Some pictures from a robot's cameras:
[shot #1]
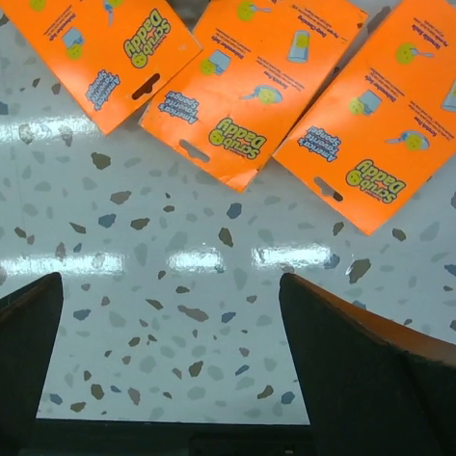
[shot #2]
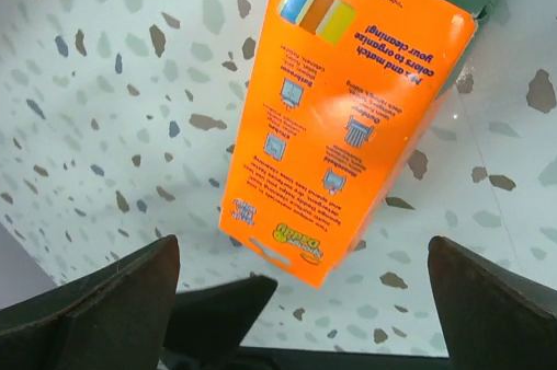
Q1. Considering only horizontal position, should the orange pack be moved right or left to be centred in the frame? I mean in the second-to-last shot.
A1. right

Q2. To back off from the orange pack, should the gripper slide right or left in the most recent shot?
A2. left

